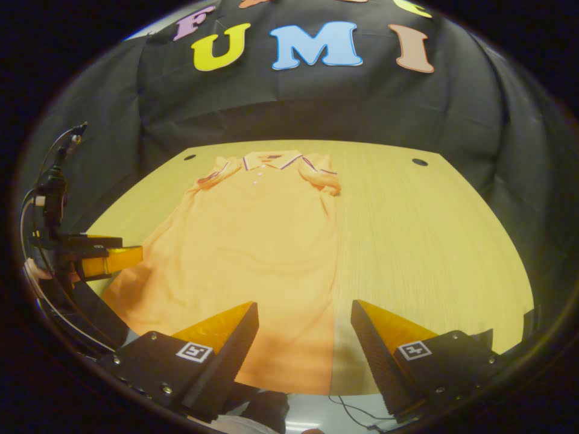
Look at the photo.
Is it more than 10cm from the camera to the spot at (428,293)?
Options: Yes | No
Answer: Yes
Check which of the spot at (402,160) and the spot at (231,360) is farther from the camera.
Options: the spot at (402,160) | the spot at (231,360)
Answer: the spot at (402,160)
The spot at (348,249) is it farther from camera than the spot at (312,304)?
Options: No | Yes
Answer: Yes
what is distance of the spot at (262,219) to the camera
Options: 17cm | 34cm
Answer: 34cm
How far is the spot at (192,261) from me, looking through this camera?
Options: 28cm | 53cm
Answer: 28cm
Work out how far the spot at (428,293) is from the spot at (231,360).
Options: 56cm | 12cm | 26cm
Answer: 26cm
